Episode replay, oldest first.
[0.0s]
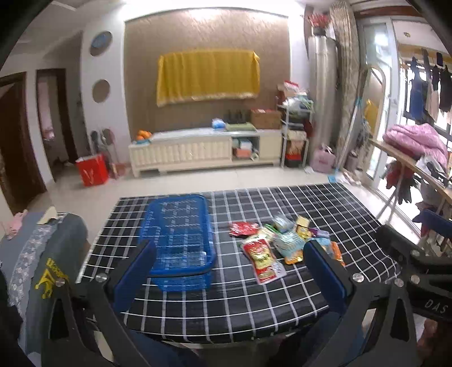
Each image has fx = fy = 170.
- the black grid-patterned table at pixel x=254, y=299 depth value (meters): 0.35
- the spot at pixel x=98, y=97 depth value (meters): 1.52
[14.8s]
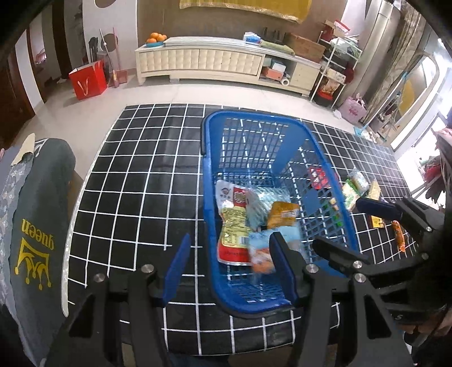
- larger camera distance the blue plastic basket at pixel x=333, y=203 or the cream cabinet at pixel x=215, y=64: cream cabinet
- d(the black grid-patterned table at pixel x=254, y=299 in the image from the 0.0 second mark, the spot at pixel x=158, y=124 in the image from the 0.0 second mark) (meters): 2.11
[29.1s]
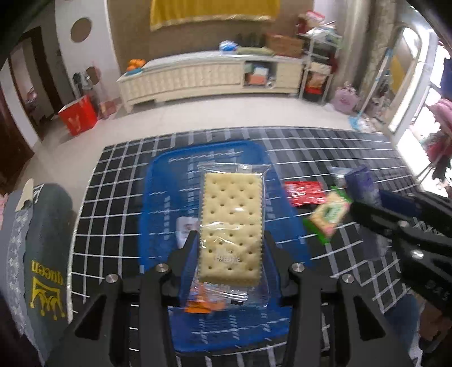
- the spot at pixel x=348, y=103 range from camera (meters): 1.35
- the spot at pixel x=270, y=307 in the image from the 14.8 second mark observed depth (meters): 0.12
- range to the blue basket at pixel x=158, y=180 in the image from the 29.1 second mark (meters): 0.25
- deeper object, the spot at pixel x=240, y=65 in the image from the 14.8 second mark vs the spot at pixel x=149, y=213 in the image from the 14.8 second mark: spot at pixel x=240, y=65 in the image from the 14.8 second mark
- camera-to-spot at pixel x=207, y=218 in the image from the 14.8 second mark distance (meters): 0.16
